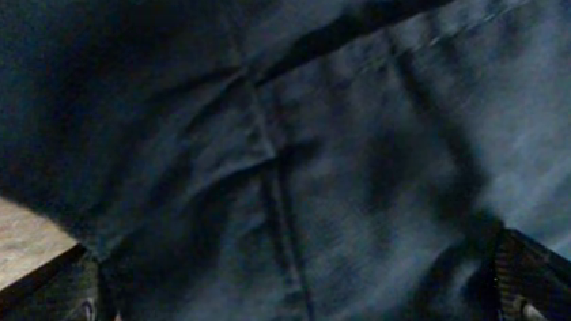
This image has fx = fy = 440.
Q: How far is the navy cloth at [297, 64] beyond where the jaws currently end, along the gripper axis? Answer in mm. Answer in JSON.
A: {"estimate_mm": 14}
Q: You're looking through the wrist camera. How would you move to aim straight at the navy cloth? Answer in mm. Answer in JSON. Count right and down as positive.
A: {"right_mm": -2, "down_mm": -39}
